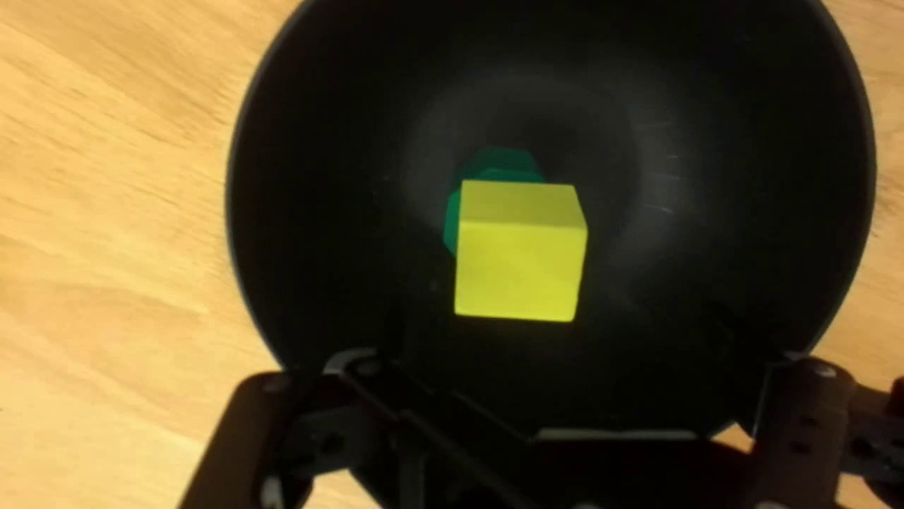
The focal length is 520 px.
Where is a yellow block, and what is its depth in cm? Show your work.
Location: (522, 225)
Edge pixels: (458, 246), (584, 254)
Size in pixels = sqrt((584 - 458)**2 + (254 - 246)**2) = 126 px
Real size ~ 3.2 cm
Depth = focal length * real size / size in pixels = 520 * 3.2 / 126 = 13.2 cm
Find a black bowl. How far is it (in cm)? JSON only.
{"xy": [682, 107], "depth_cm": 17.6}
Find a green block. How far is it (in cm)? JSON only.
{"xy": [497, 165], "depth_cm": 17.8}
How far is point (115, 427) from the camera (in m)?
0.265
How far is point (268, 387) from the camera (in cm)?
10.5
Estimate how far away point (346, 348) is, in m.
0.180
